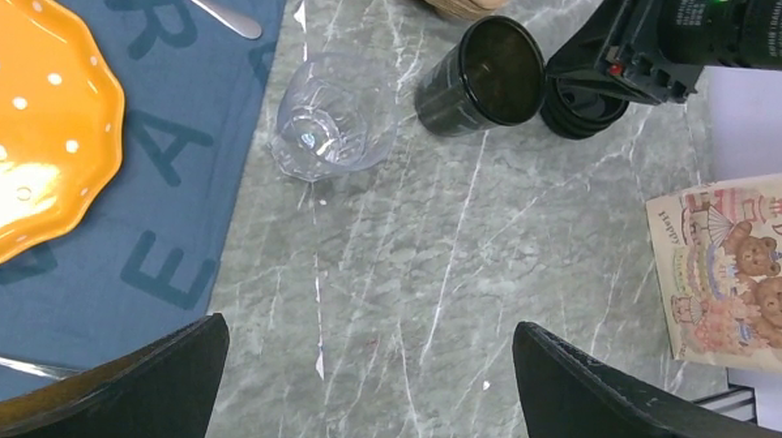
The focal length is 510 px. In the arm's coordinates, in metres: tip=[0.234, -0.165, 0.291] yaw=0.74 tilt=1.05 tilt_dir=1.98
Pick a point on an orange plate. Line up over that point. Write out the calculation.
Orange plate: pixel (46, 93)
Going straight down, the gripper lands at: (203, 316)
Error right in the image ≈ -0.110 m
Error up in the image ≈ 0.149 m
Image right, in the arm's axes = (cos(yaw), sin(yaw)) = (cos(0.74), sin(0.74)) = (0.738, 0.674)
Image up, in the arm's axes = (-sin(yaw), cos(yaw)) = (-0.674, 0.738)
Move = error right · image right + error up · image up = -0.110 · (0.738, 0.674) + 0.149 · (-0.674, 0.738) = (-0.182, 0.036) m
Goal = tip + move = (0.234, -0.165) + (-0.182, 0.036) = (0.052, -0.129) m
Length of the move = √((-0.182)² + 0.036²) = 0.186 m
Lined up to begin with (within 0.02 m)? 0.186 ≥ 0.02, so no
